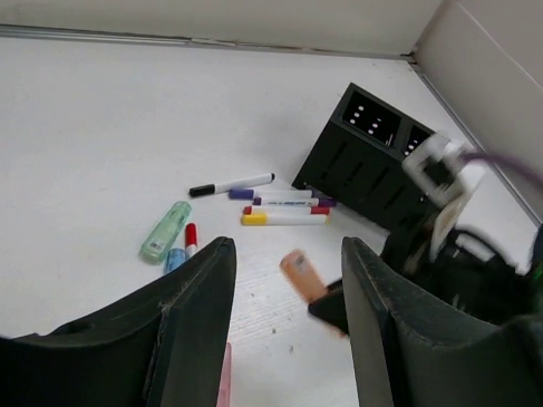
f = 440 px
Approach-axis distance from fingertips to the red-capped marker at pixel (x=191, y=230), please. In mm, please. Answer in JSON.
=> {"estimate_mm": 210}
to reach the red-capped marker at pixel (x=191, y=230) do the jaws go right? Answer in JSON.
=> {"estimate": false}
